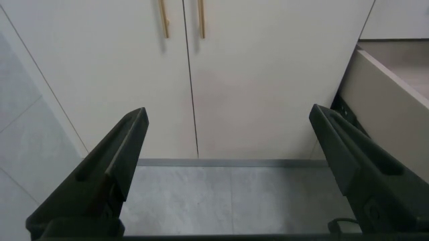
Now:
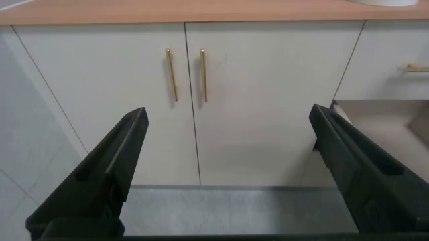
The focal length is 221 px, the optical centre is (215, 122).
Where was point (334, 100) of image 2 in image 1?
[357, 46]
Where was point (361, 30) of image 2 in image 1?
out of view
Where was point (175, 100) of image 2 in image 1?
[166, 37]
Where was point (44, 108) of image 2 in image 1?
[10, 53]
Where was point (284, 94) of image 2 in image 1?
[297, 33]
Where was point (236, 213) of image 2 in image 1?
[238, 191]
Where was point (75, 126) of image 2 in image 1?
[50, 80]
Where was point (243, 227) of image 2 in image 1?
[246, 206]
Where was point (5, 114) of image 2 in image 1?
out of view
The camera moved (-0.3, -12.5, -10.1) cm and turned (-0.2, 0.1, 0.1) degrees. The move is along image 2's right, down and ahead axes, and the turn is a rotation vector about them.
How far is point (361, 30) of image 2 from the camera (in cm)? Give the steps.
Match in image 1: out of view, so can't triangulate
Depth by eye ≈ 47.3 cm
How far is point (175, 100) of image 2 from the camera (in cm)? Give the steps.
Match in image 1: (166, 37)
Lens distortion: small
Without the rotation = (166, 37) rotated by (0.2, -0.1, -0.1) degrees = (165, 36)
Parallax in y = 36 - 100 = -64 px
Pixels from centre = 36 - 122 = -86 px
Depth = (focal length * move down - pixels from centre * move ahead) / parallax = (221 * (-12.5) - (-86) * (-10.1)) / (-64) = (-2762.5 - 868.6) / (-64) = -3631.1 / (-64) = 56.7 cm
